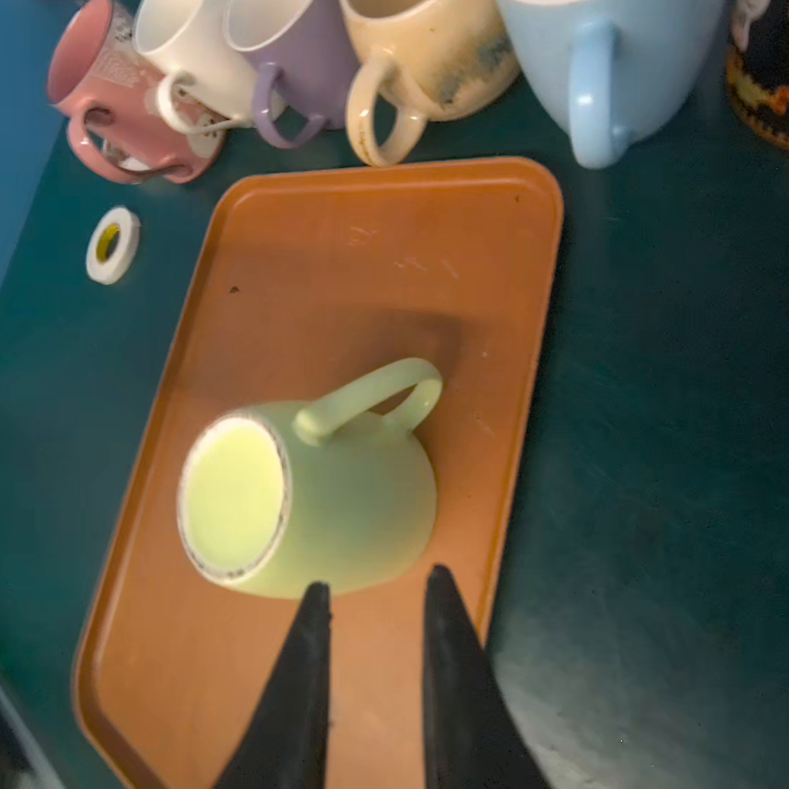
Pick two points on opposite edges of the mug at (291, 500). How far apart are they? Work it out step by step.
True size ≈ 11.9 cm
Edges: (179, 534), (428, 459)
Apparent size = √((428 − 179)² + (534 − 459)²) = 260 px
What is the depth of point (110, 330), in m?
0.454
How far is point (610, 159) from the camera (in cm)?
19.1
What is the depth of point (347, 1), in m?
0.246
